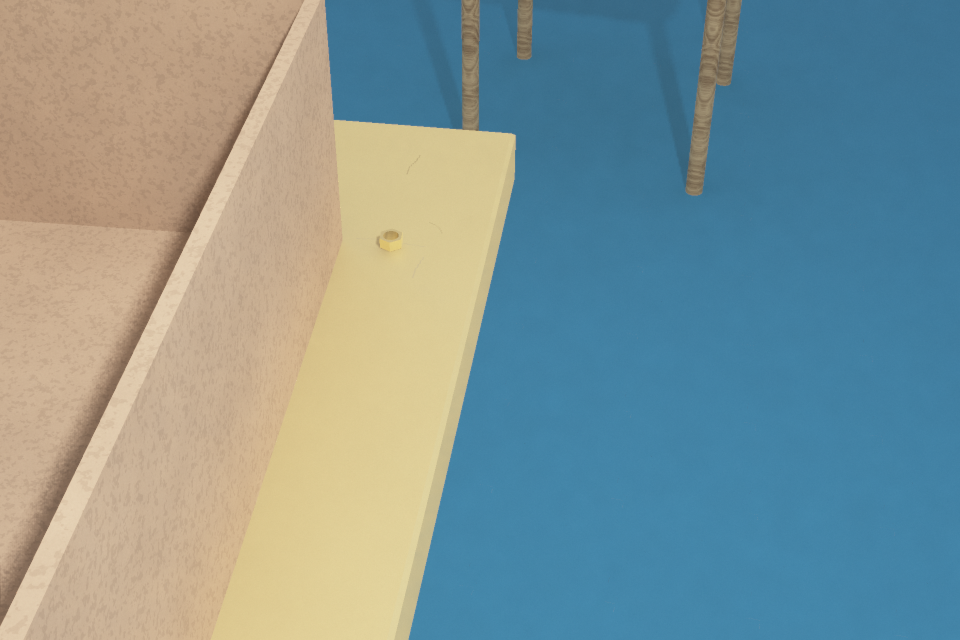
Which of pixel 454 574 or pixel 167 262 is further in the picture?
pixel 454 574

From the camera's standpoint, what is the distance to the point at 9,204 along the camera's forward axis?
60.9 centimetres

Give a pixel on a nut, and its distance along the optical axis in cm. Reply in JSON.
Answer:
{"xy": [391, 240], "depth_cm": 60.0}

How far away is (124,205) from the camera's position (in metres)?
0.60

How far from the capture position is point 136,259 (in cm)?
59.2

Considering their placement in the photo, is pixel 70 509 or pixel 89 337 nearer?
pixel 70 509

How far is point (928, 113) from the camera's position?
2.41m

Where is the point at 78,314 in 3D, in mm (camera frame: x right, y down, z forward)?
(-167, -2, 561)

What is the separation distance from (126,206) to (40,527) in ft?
0.60

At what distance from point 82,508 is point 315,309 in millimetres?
250

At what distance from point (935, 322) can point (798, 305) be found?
0.19 meters

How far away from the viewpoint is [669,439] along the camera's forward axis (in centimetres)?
175.4

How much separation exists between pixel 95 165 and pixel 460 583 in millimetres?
1054

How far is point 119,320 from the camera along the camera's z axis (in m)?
0.56

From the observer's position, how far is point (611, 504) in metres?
1.66

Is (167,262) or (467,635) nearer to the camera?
(167,262)

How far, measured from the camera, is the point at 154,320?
37.1 centimetres

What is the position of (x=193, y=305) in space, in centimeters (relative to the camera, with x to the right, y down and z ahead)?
(-8.3, -0.4, 39.0)
